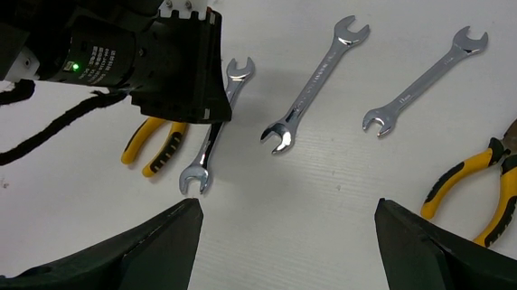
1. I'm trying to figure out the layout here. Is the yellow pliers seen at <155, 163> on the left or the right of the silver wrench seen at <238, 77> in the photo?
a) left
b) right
a
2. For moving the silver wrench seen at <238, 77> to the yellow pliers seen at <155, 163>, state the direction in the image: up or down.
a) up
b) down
b
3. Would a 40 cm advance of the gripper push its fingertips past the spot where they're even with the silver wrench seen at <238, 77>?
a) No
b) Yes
b
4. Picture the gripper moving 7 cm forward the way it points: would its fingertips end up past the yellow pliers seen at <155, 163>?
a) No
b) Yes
a
